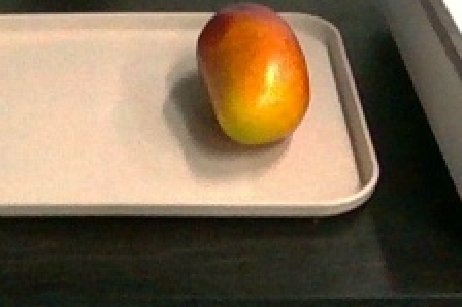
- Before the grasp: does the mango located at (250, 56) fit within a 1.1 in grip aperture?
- Nope
